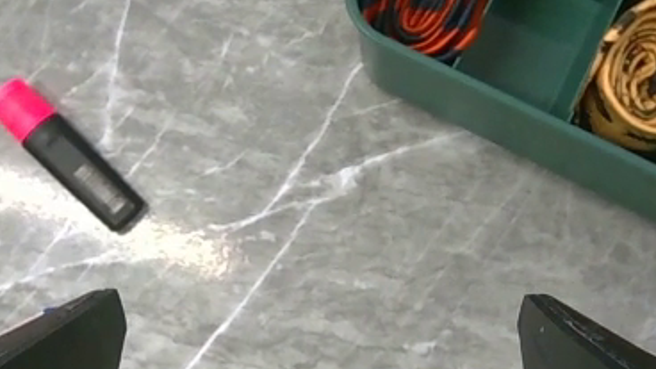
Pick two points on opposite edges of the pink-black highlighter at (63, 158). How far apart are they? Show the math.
Real span ~ 2.8 cm
Edges: (49, 172), (85, 137)
Span in pixels = sqrt((85 - 49)**2 + (172 - 137)**2) = 50 px
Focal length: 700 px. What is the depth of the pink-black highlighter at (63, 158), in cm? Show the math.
Distance = focal length * real span / span in pixels = 700 * 2.8 / 50 = 39.2 cm
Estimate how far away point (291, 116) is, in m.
0.408
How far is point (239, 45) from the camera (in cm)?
41.6
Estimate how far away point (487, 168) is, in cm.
40.2
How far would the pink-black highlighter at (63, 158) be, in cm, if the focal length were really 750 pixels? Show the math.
Distance = focal length * real span / span in pixels = 750 * 2.8 / 50 = 42.0 cm
